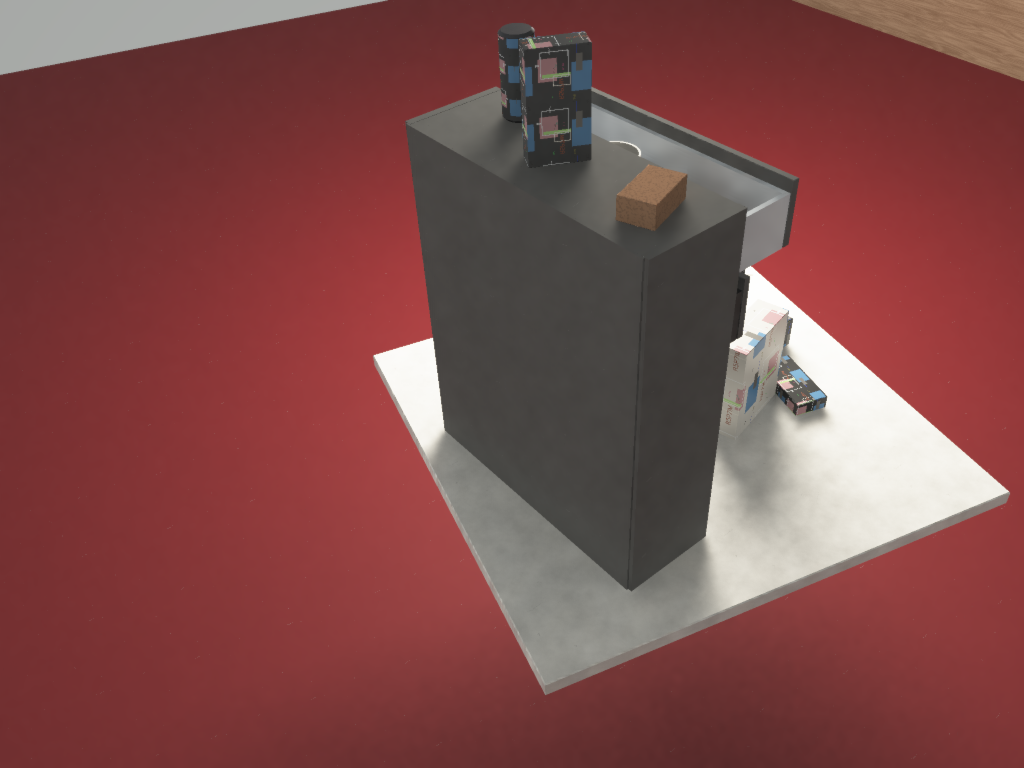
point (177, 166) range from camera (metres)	4.34
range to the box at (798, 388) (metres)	1.89
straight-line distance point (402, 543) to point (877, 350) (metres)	1.66
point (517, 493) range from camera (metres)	1.75
